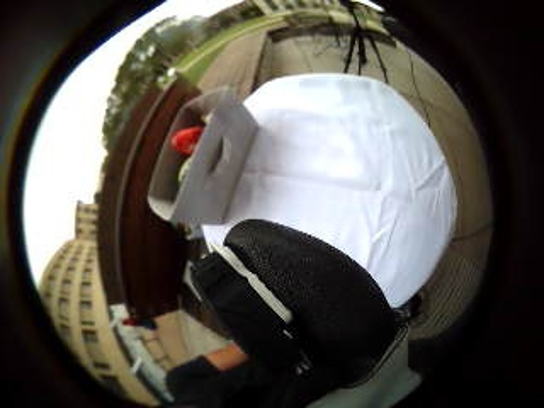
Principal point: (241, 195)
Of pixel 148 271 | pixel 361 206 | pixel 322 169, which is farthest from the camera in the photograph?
pixel 148 271

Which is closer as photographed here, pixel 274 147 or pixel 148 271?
pixel 274 147

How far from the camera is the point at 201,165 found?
0.833ft

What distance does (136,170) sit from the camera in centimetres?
84.8

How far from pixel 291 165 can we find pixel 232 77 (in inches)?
69.03

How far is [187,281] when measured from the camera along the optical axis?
86.8 cm

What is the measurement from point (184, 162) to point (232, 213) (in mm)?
261

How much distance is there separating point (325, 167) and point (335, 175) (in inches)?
1.10

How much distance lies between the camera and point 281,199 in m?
0.28

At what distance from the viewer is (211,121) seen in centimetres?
23.9

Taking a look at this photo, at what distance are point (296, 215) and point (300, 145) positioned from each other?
0.534 ft

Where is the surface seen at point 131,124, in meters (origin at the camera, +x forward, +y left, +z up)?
(0.925, 1.064, 0.685)

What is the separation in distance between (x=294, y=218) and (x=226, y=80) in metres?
1.88

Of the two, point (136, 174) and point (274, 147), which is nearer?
point (274, 147)

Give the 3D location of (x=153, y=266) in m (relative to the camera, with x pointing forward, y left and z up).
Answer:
(0.863, 0.719, -0.578)

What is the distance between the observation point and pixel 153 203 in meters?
0.36

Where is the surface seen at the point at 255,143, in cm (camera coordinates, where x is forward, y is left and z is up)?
(35.6, -3.9, 14.7)

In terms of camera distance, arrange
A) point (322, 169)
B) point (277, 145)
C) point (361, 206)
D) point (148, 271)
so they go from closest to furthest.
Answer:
point (361, 206)
point (322, 169)
point (277, 145)
point (148, 271)

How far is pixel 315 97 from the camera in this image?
282 millimetres

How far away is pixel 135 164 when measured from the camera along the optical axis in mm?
838

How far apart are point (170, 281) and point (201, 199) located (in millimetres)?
1134

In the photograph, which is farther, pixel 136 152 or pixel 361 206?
pixel 136 152

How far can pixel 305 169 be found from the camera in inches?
10.45
